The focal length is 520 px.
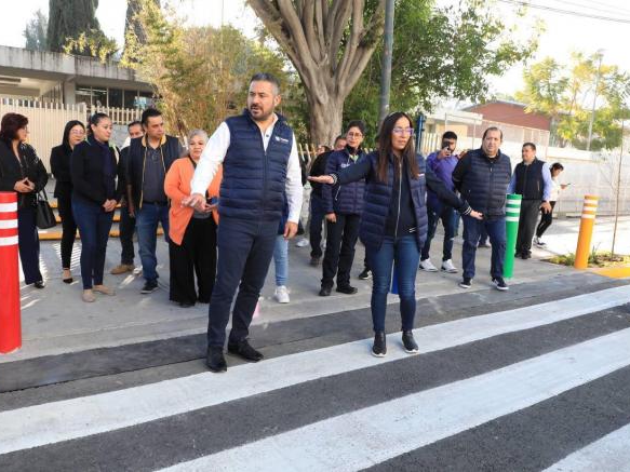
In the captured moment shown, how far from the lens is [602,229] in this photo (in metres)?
14.3

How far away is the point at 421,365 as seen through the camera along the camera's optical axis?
13.9 ft

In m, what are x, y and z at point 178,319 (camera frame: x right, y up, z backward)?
(-1.30, -0.80, -5.04)

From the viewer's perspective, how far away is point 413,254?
4449 mm

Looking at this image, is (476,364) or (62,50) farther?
(62,50)

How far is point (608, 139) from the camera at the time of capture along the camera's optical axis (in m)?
45.4

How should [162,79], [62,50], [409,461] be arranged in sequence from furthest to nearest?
[62,50] → [162,79] → [409,461]

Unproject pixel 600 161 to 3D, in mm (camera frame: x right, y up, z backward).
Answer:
(10409, 2720, -19045)

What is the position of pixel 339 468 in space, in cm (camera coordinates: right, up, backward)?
(13, -123, -277)

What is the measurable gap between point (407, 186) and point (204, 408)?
2.39 meters

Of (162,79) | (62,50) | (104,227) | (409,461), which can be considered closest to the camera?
(409,461)

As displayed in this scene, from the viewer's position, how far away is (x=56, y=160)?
5.98 m

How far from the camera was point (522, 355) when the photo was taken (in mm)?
4577

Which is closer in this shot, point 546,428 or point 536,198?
point 546,428

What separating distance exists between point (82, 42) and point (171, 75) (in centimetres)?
1060

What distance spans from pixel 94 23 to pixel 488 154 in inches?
1140

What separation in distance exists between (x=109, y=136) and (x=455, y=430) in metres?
4.49

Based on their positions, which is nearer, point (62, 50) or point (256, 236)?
point (256, 236)

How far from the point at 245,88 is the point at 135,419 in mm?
12546

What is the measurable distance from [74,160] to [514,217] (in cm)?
577

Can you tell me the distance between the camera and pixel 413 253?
4.45 metres

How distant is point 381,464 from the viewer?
2807 millimetres

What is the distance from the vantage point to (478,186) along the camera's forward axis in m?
6.75
